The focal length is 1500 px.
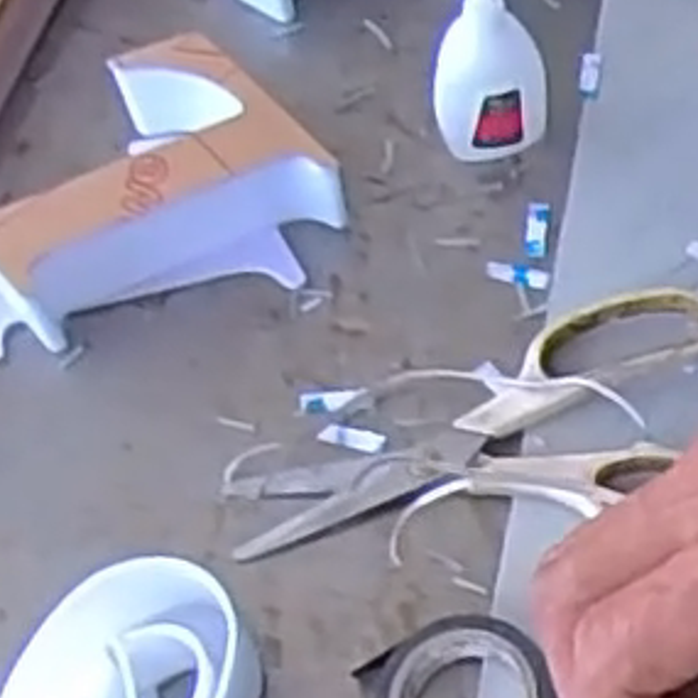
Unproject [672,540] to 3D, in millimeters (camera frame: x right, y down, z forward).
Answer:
(65, 38, 296)

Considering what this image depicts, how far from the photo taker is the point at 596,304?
552 millimetres

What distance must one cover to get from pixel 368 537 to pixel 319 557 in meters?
0.018

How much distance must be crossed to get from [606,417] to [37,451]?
0.686 feet

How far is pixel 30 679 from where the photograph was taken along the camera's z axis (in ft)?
1.553

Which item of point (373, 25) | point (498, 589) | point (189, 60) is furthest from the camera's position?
point (373, 25)

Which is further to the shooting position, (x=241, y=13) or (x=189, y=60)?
(x=241, y=13)

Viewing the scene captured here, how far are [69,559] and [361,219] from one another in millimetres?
172

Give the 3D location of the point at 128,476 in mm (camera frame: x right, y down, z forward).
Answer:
(-79, 46, 559)

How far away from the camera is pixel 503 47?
569 mm

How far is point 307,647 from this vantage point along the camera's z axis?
51.7 centimetres

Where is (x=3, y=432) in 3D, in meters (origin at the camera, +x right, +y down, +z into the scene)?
(-0.127, 0.031, 0.575)

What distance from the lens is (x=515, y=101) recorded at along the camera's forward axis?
0.588m

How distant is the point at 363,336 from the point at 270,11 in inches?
6.53

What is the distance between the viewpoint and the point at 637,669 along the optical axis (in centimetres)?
28.5

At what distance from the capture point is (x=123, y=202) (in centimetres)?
56.2

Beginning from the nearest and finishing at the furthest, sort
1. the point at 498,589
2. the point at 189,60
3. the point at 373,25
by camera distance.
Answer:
1. the point at 498,589
2. the point at 189,60
3. the point at 373,25

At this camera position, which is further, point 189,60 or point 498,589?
point 189,60

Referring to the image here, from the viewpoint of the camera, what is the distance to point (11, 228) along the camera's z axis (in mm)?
556

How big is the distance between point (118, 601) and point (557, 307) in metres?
0.197

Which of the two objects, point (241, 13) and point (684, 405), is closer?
point (684, 405)

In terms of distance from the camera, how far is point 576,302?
1.865 ft

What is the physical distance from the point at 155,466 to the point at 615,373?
171mm
